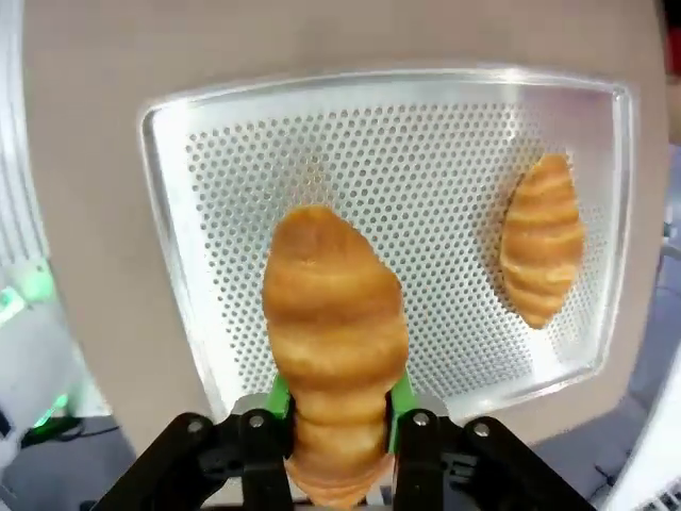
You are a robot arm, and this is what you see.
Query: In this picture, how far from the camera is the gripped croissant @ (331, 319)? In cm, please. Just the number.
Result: 10.6
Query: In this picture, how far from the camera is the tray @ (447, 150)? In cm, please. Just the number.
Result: 26.7
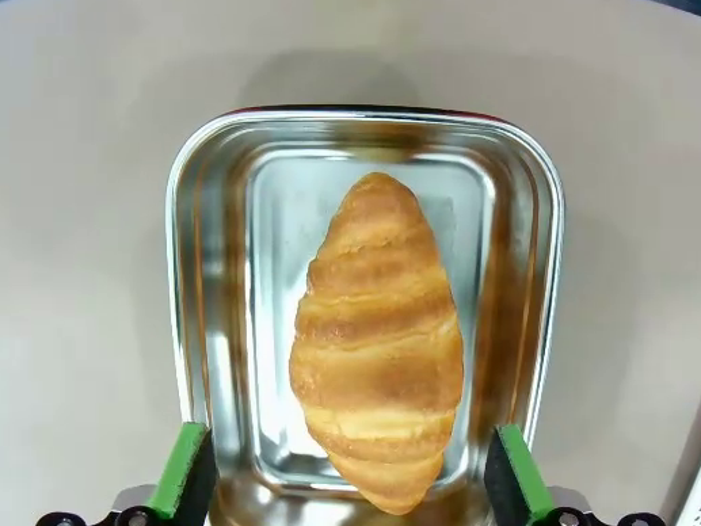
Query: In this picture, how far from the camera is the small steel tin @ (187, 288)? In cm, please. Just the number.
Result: 16.7
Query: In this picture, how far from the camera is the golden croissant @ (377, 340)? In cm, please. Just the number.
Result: 16.6
